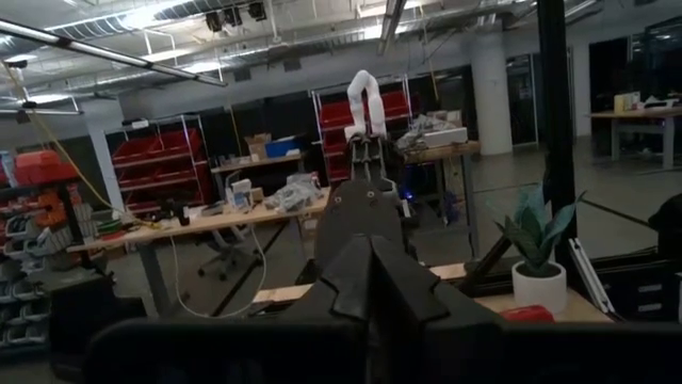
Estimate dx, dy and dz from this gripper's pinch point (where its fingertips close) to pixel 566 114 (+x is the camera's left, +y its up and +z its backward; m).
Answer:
(-0.423, 0.175, -0.554)

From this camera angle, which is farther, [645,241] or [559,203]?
[645,241]

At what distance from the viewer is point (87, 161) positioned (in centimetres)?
466.8

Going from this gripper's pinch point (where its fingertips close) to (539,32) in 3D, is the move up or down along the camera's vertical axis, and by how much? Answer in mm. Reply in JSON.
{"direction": "up", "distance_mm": 332}

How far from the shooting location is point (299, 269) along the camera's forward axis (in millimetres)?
3130

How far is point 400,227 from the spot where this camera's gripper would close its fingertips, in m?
0.12

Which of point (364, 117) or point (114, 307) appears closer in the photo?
point (114, 307)

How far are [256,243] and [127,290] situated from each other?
119.0cm

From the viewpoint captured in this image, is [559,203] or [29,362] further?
[29,362]

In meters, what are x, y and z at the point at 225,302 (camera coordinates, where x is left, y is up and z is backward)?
(0.958, -0.873, -2.798)

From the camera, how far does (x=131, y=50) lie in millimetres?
4184

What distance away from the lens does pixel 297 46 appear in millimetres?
4647

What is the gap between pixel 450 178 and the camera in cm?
356.4

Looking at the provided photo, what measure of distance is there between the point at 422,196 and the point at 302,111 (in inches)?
84.76

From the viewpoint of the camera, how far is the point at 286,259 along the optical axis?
3410 mm

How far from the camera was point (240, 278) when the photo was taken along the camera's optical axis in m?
3.20

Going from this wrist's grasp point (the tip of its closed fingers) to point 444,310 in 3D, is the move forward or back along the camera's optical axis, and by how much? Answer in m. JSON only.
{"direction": "back", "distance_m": 0.048}

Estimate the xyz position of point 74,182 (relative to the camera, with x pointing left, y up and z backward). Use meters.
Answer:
(1.941, 0.087, -2.463)

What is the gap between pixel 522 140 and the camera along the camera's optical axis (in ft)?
16.60

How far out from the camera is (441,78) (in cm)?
494.0

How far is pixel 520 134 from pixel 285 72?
3.53 m

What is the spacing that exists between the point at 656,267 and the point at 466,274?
1.261 ft

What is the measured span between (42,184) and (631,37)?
22.411ft

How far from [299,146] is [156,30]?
2332 millimetres

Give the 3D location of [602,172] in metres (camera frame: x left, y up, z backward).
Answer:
(-3.432, 0.301, -4.517)

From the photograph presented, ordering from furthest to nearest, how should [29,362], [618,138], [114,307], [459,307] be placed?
[618,138] > [29,362] > [114,307] > [459,307]

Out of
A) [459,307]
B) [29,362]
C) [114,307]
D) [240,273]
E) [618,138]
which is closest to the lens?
[459,307]
